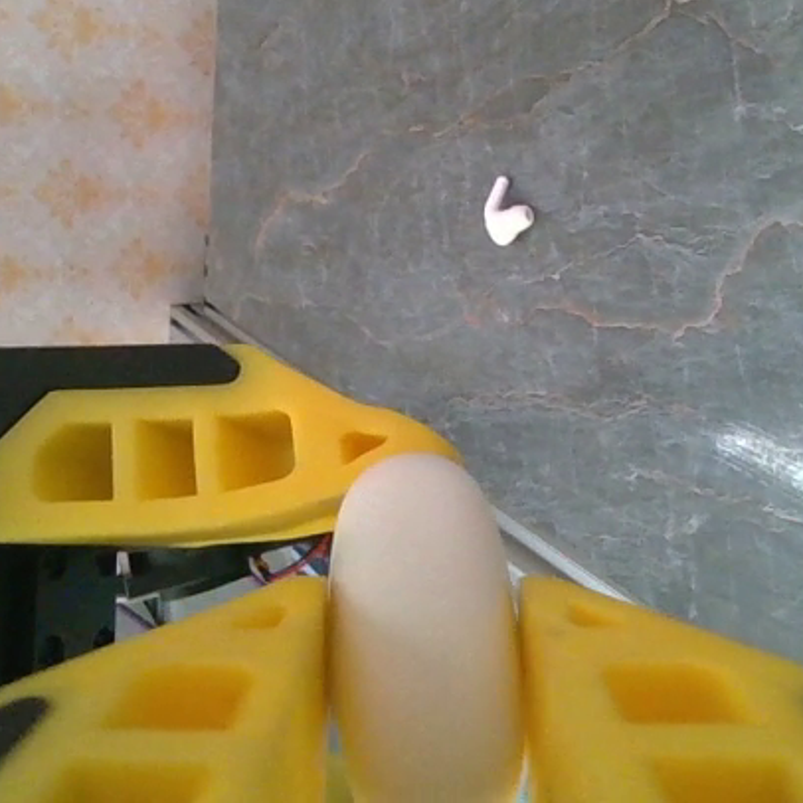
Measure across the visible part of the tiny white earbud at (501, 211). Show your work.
True span ≈ 2.4 cm
Endpoints: (488, 195), (519, 234)
Span in the image = √((519 - 488)² + (234 - 195)²) = 50 px
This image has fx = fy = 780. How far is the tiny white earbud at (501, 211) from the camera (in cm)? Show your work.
Depth = focal length · true span / span in the image = 780 · 2.4 / 50 = 37.4 cm
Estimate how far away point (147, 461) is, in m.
0.108
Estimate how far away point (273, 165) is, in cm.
56.7
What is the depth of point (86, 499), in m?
0.111
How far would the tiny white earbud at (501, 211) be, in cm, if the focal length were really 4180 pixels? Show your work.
Depth = focal length · true span / span in the image = 4180 · 2.4 / 50 = 200.6 cm
